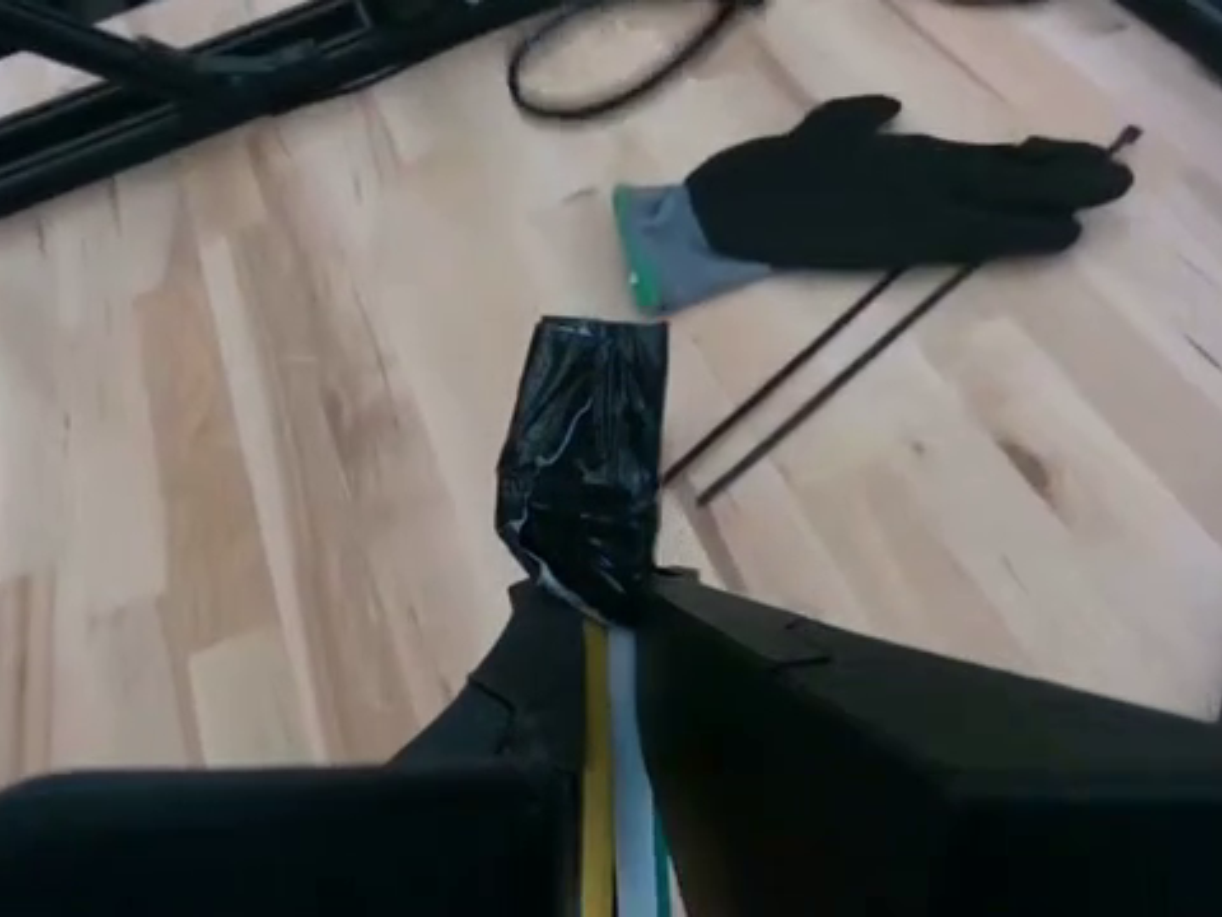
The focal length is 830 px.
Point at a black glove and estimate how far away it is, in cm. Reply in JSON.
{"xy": [838, 194], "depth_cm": 40.4}
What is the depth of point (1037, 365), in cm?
36.1
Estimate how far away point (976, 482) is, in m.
0.339
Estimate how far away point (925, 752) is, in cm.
4.6
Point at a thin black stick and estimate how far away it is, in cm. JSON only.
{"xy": [871, 294], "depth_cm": 39.4}
